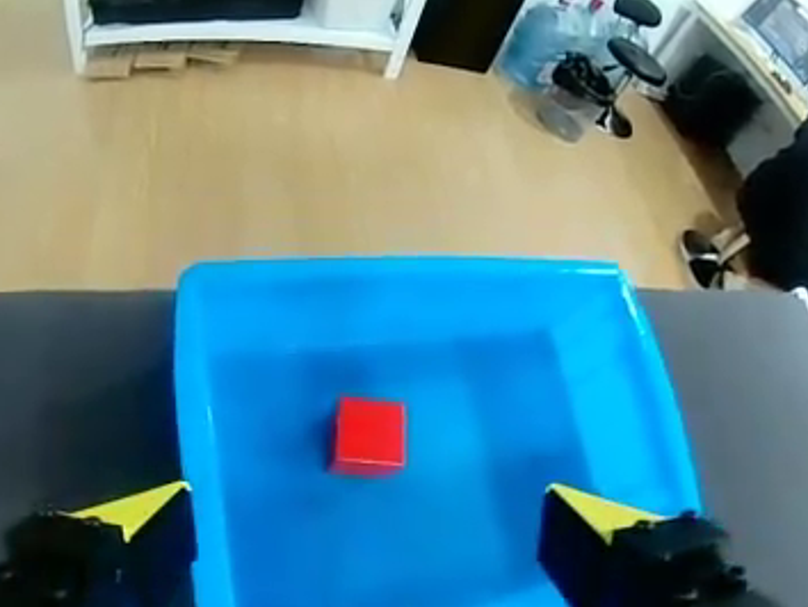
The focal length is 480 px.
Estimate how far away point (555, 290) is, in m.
0.237
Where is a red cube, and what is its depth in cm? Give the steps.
Pixel: (366, 432)
Edge pixels: (333, 435), (406, 439)
Size in pixels = sqrt((406 - 333)^2 + (439 - 435)^2) = 73 px
Real size ≈ 3.2 cm
Depth = focal length * real size / size in pixels = 480 * 3.2 / 73 = 21.0 cm
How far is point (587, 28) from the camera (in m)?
1.584
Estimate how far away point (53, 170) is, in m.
1.087
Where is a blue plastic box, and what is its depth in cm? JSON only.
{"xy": [391, 281], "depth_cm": 20.1}
